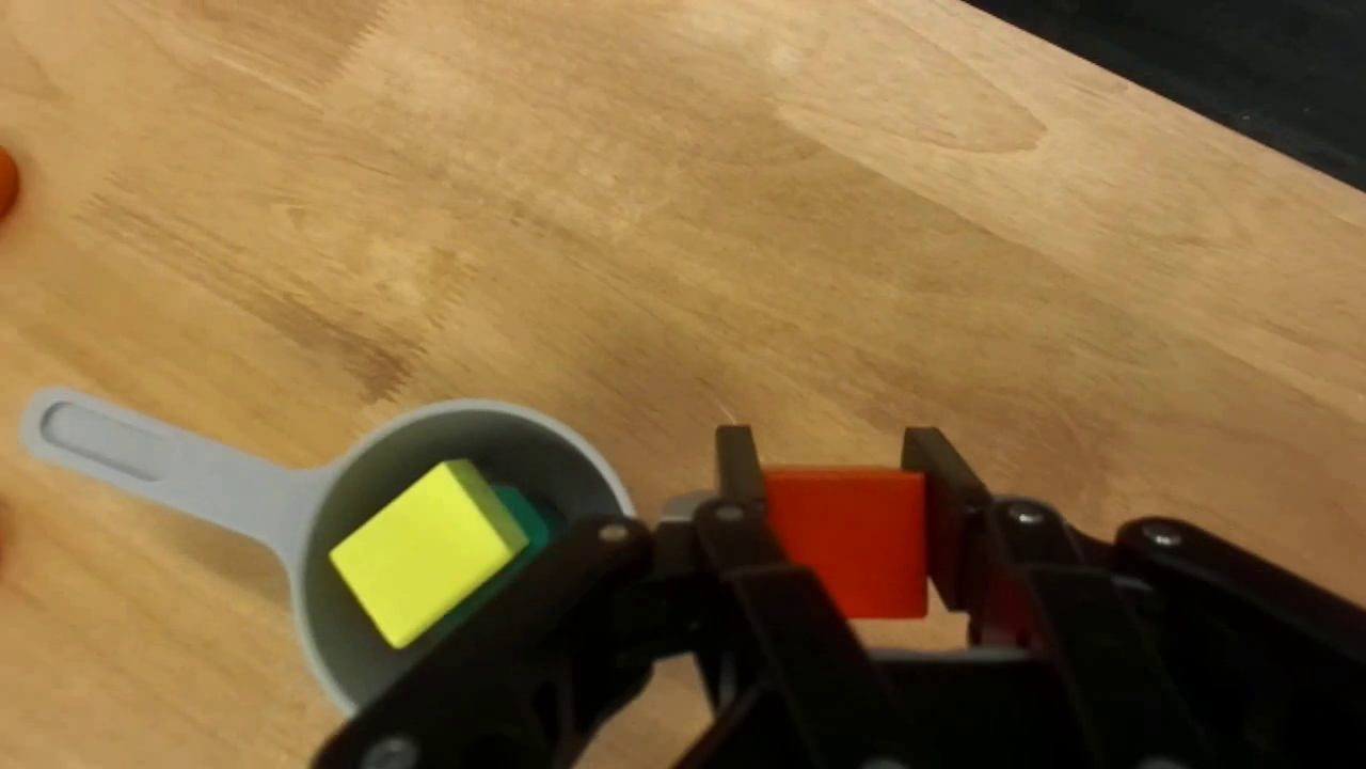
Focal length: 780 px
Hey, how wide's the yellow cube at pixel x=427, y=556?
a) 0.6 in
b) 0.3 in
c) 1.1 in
c
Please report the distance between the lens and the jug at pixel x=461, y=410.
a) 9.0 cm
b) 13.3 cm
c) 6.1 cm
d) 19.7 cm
d
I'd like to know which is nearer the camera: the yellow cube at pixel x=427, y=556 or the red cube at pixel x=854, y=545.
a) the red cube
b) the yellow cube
a
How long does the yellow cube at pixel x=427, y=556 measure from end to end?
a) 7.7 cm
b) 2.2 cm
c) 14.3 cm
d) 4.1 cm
d
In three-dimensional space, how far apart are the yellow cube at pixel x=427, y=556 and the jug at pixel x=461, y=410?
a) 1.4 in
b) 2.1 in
a
